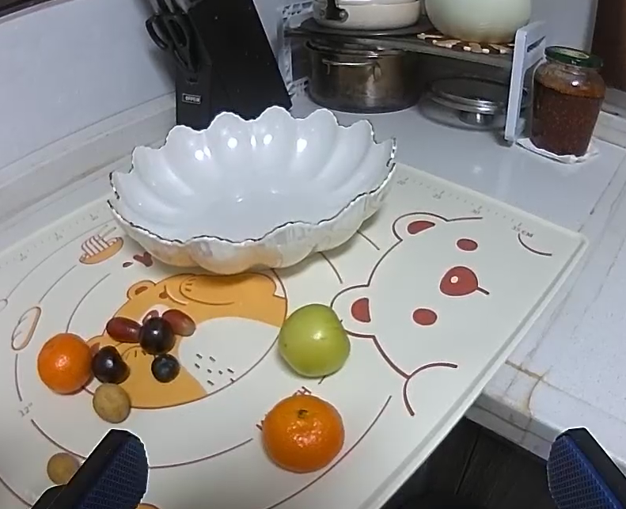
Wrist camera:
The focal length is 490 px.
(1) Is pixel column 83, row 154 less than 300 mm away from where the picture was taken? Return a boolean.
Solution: False
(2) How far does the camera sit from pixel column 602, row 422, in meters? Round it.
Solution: 0.28 m or so.
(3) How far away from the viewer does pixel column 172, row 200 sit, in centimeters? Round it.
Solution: That's 52 cm.
